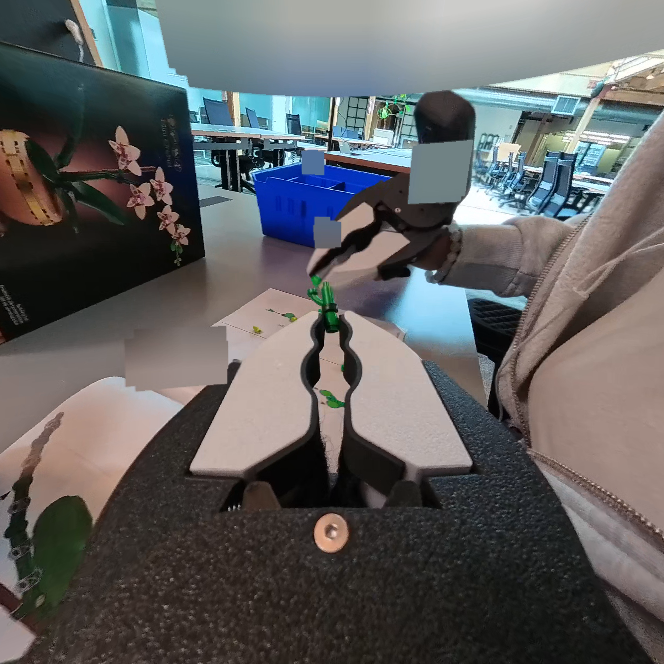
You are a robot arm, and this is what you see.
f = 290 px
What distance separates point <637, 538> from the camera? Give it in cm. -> 12 cm
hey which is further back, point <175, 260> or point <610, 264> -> Point <175, 260>
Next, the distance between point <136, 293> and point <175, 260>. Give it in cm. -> 7 cm
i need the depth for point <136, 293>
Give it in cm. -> 31 cm
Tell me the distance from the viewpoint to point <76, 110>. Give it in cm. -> 23 cm
